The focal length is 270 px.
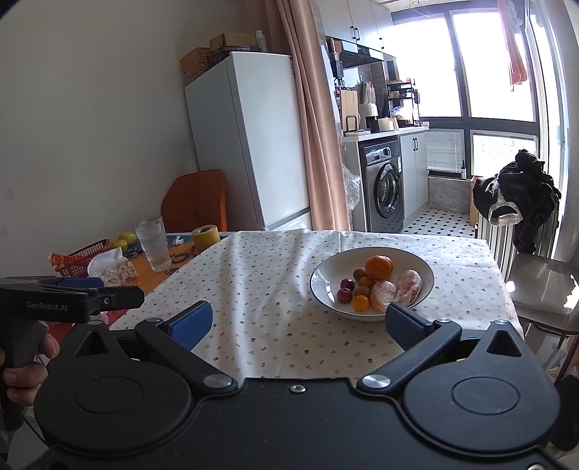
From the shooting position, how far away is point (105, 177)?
3.712 feet

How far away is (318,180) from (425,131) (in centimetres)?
183.1

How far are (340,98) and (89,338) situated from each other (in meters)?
1.87

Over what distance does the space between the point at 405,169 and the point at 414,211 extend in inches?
18.51

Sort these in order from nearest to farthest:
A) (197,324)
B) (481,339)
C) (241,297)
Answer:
(481,339) → (197,324) → (241,297)

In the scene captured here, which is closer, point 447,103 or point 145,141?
point 145,141

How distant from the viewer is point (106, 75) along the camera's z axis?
38.74 inches

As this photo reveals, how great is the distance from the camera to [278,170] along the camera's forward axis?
128.3cm

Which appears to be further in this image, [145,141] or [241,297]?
[145,141]

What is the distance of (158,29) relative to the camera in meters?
1.09

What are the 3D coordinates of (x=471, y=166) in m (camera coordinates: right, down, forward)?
(1.776, -0.735, 2.275)

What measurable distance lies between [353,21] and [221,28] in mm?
1070

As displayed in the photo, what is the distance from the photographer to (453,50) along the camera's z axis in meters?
1.85

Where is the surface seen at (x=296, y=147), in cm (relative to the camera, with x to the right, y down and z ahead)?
(-0.6, -46.8, 133.5)

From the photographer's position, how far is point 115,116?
3.605ft

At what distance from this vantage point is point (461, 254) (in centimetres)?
49.5

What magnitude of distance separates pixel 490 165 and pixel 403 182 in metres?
1.06

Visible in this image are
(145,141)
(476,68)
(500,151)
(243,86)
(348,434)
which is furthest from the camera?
(500,151)

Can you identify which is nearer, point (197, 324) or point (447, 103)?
point (197, 324)

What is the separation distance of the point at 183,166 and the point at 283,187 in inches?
25.31

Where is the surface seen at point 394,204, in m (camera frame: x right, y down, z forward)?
(0.797, -0.282, 2.108)

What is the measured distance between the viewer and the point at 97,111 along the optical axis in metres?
1.01

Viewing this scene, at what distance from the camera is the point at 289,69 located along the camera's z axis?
120.3cm
